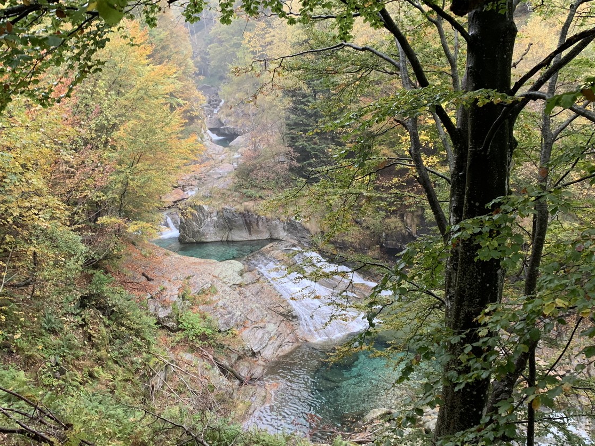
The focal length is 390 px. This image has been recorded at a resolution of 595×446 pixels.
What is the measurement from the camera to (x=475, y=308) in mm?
2991

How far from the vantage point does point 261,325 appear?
39.9ft

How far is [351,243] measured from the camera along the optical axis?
1818 cm

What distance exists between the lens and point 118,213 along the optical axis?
11.5 m

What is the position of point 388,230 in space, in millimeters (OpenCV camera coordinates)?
(4219, 316, 17856)

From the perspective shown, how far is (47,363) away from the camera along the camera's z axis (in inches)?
261

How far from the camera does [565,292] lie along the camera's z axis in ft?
6.43

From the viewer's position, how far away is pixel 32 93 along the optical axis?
8.23ft

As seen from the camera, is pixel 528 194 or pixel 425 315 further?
pixel 425 315

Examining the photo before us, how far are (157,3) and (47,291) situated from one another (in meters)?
6.40

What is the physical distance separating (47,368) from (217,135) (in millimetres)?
34743

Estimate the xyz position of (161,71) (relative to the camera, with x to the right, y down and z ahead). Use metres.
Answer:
(-4.33, -4.85, 12.20)

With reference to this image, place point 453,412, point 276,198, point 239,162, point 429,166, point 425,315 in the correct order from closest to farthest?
point 453,412, point 425,315, point 276,198, point 429,166, point 239,162

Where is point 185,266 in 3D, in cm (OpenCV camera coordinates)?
(-406, 157, 1409)

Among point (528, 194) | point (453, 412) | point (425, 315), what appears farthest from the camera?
point (425, 315)

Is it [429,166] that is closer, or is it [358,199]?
[358,199]

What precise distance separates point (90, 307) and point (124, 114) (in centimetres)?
571

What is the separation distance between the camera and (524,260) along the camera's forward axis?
12.2ft

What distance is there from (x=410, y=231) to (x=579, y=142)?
42.9 ft

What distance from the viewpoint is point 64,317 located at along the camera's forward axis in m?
7.69

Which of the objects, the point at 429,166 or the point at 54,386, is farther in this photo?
the point at 429,166

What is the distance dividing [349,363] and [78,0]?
1080 cm

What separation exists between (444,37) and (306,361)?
9359 millimetres
